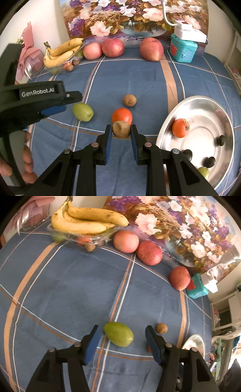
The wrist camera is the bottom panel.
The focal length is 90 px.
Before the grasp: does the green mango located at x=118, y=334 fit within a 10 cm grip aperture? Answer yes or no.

Yes.

